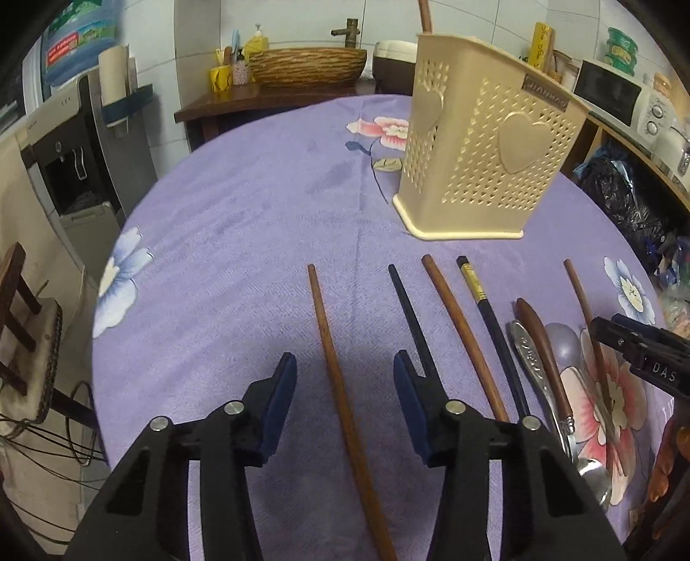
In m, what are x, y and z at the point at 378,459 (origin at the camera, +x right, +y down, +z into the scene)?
(0.015, 0.080, 0.106)

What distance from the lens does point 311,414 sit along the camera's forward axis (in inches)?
4.64

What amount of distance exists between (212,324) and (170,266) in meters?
0.067

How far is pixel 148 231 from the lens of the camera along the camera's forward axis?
186mm

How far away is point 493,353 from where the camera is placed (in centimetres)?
14.4

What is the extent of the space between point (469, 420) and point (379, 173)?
0.823ft

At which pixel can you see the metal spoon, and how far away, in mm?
(535, 371), 131 mm

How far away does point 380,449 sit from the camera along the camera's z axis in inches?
4.32

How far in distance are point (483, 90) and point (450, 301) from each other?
135 mm

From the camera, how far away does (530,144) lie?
0.437 feet

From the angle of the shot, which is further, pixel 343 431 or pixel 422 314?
pixel 422 314

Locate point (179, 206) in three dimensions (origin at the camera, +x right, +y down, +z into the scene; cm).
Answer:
(-15.9, -7.9, 20.8)

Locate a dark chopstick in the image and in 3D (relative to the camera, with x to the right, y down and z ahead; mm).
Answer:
[410, 311], at (39, 13, 156)

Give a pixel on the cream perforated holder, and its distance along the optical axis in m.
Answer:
[487, 164], 0.150 m

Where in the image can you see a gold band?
(474, 282)

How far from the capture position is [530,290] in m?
0.180

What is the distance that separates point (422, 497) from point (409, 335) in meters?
0.091

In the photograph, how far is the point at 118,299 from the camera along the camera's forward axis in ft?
0.467

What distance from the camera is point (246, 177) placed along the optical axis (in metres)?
0.240

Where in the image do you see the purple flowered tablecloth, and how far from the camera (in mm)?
[242, 225], 195 mm

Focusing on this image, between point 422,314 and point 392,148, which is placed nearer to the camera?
point 422,314

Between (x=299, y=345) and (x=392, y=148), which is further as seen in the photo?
(x=392, y=148)
